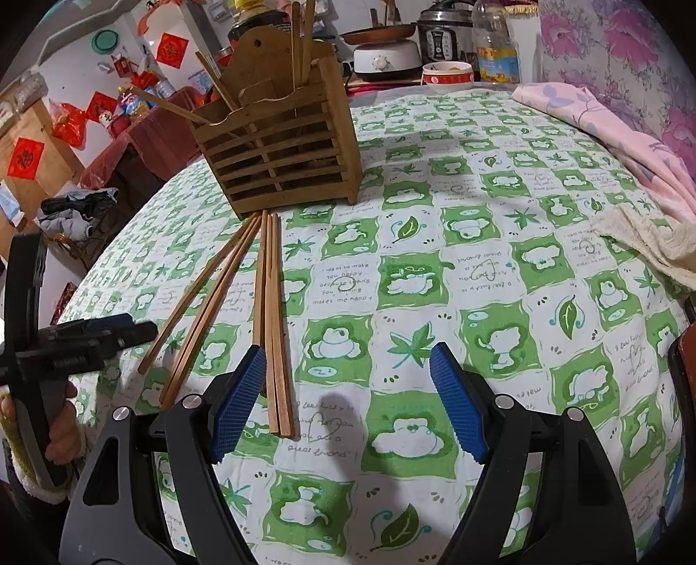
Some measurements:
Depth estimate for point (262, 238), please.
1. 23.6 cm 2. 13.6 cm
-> 1
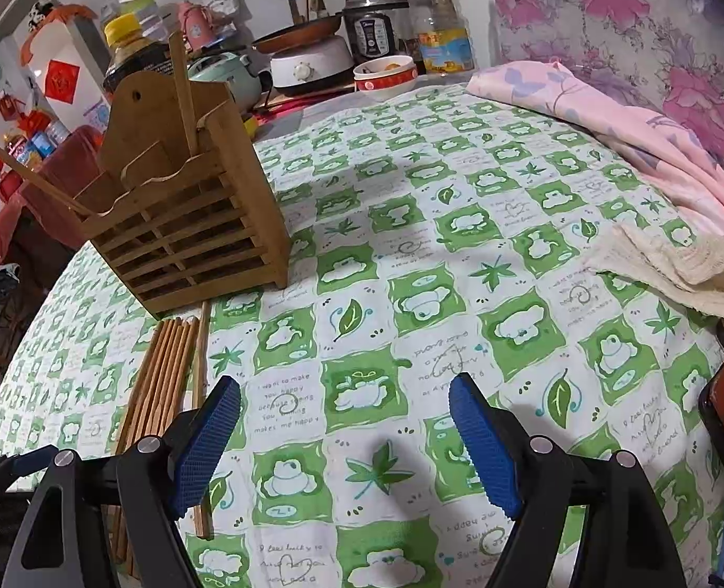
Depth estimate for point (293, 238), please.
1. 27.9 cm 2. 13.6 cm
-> 1
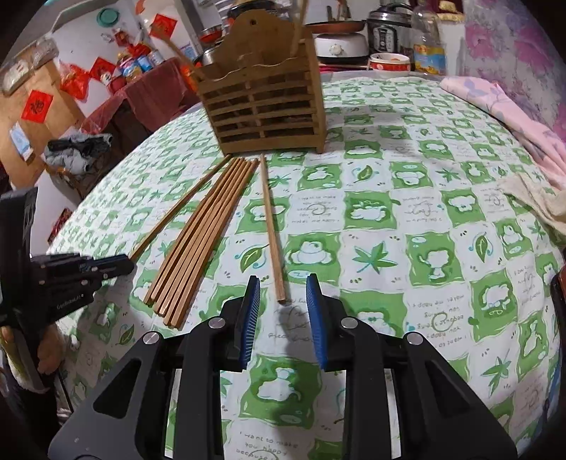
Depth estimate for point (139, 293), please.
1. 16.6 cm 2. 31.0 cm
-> 1
